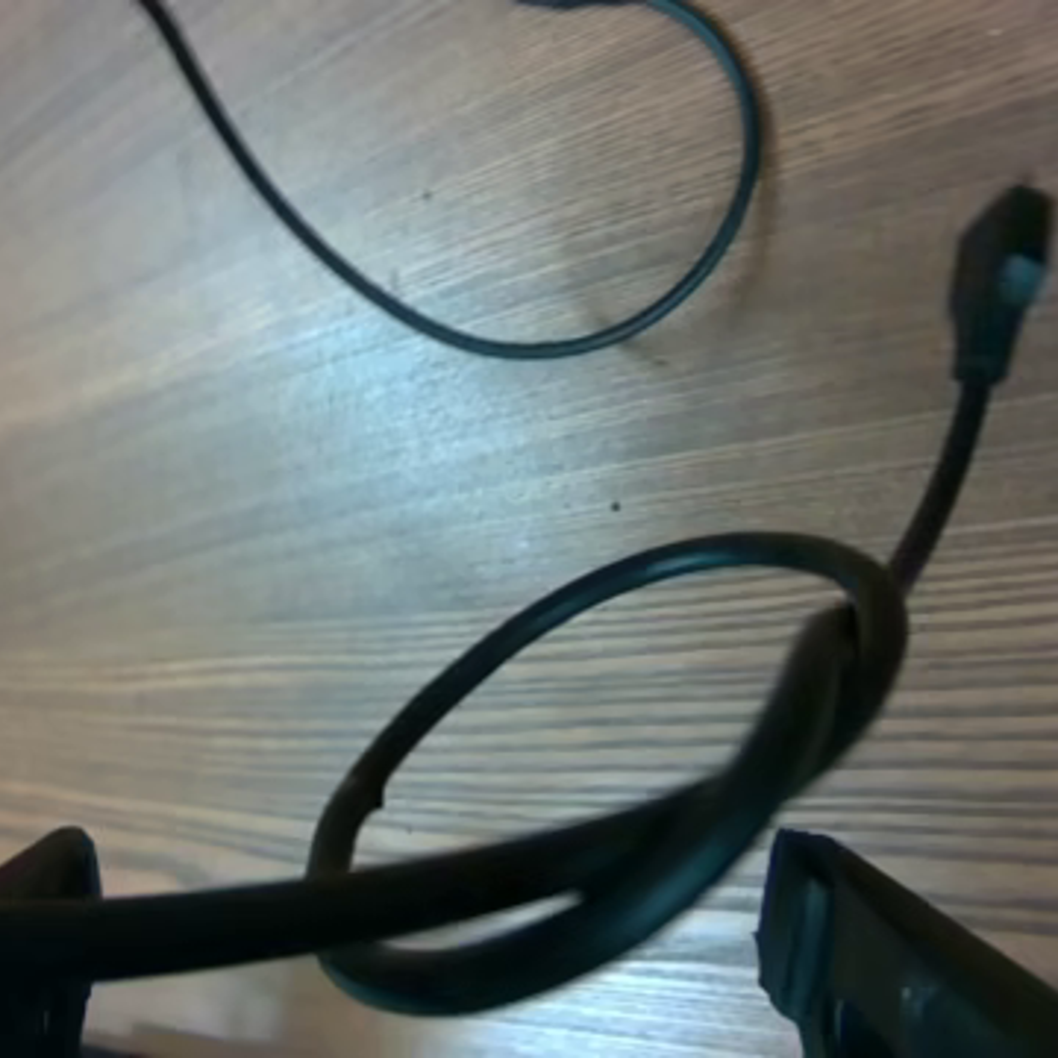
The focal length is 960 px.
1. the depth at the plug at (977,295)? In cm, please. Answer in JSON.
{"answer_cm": 27}
